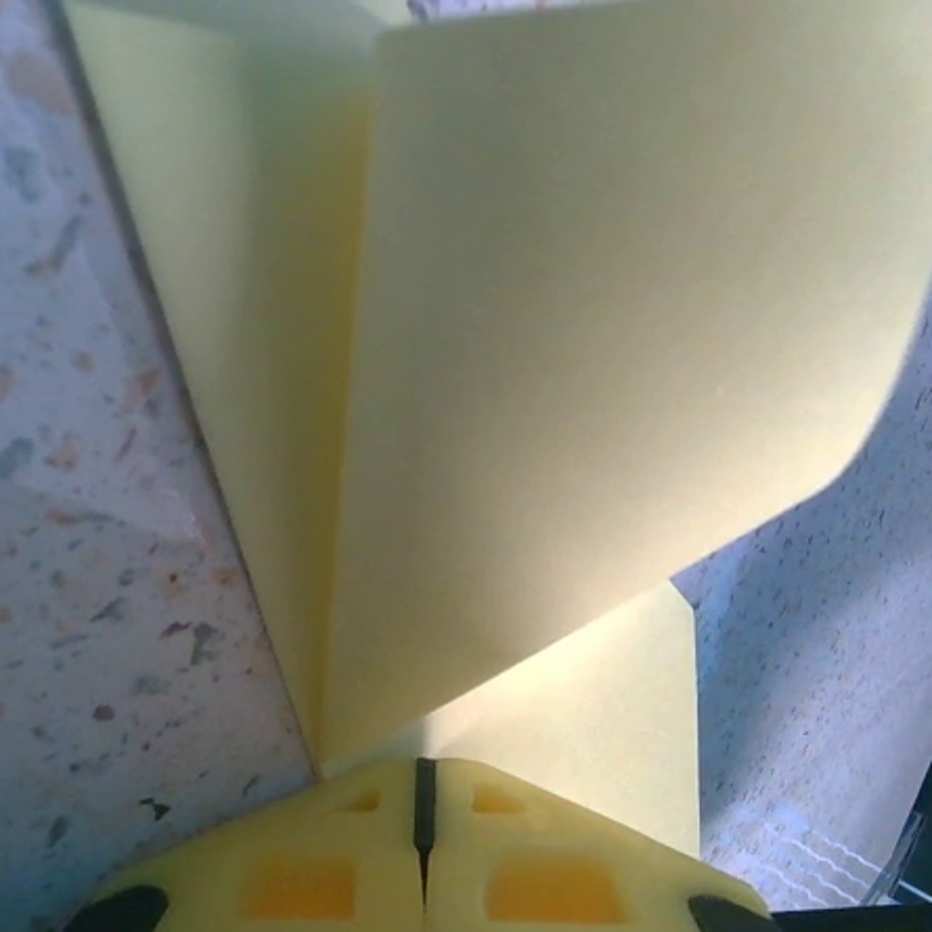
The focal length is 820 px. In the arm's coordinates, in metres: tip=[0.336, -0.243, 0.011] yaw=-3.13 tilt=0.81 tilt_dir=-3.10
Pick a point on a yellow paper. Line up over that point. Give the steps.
Yellow paper: pixel (583, 357)
Spot straight below the gripper: (408, 788)
Offset right in the image ≈ 0.019 m
Offset up in the image ≈ 0.049 m
Image right, in the arm's axes = (cos(yaw), sin(yaw)) = (cos(-3.13), sin(-3.13)) = (-1.000, -0.012)
Image up, in the arm's axes = (-sin(yaw), cos(yaw)) = (0.012, -1.000)
Move = offset right × image right + offset up × image up = 0.019 × (-1.000, -0.012) + 0.049 × (0.012, -1.000) = (-0.018, -0.049) m
Goal = tip + move = (0.336, -0.243) + (-0.018, -0.049) = (0.318, -0.292) m
Length of the move = √((-0.018)² + (-0.049)²) = 0.052 m
Lined up before the move (within 0.02 m)? 0.052 ≥ 0.02, so no
